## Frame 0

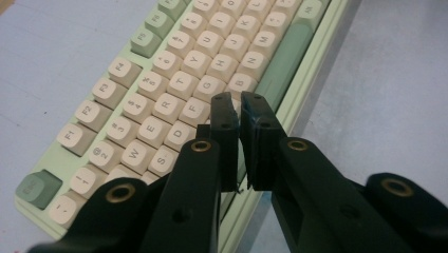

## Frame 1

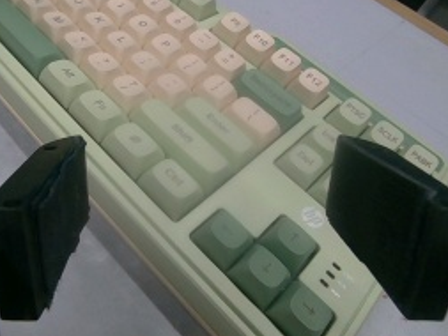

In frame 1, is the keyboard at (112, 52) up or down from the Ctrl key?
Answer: up
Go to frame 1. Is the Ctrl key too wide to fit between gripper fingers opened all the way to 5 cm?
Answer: no
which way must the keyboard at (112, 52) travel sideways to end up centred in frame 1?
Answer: right
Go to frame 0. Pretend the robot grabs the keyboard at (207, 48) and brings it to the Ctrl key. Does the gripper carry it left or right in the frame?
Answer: left
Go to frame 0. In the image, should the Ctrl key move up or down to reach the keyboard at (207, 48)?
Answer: up
